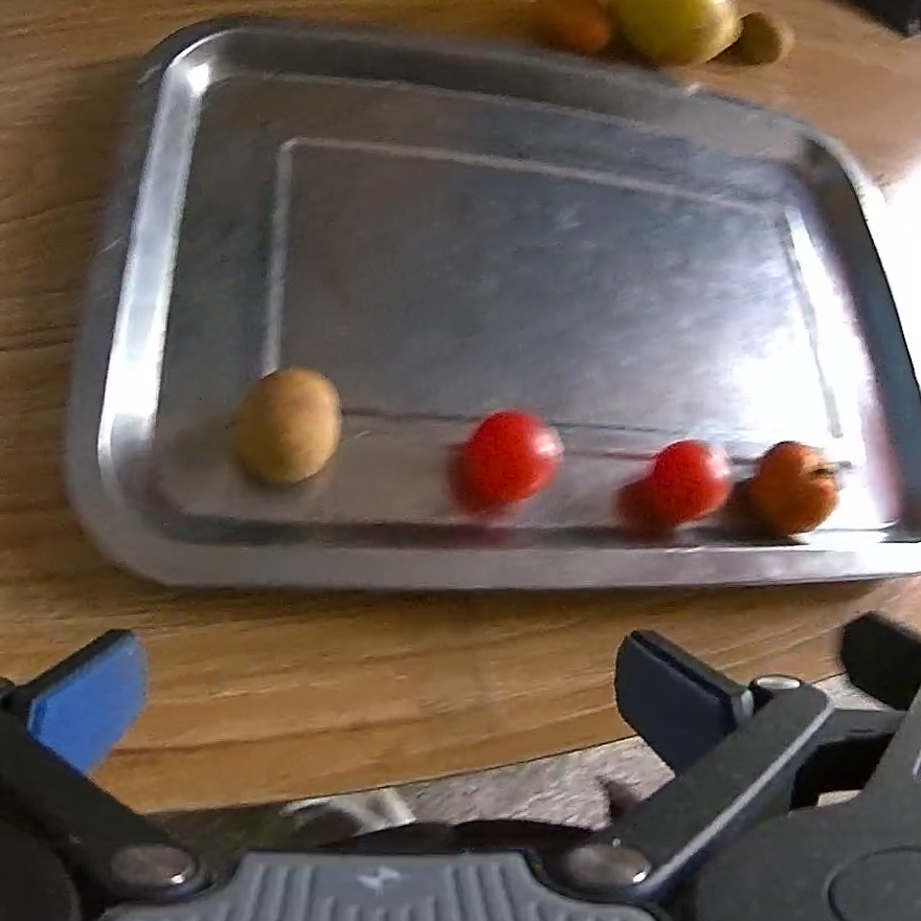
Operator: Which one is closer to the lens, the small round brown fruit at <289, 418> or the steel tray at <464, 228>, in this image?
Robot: the small round brown fruit
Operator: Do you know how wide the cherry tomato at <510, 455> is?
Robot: 2.4cm
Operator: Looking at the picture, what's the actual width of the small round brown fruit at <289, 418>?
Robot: 2.7cm
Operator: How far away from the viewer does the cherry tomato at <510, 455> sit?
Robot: 20.3cm
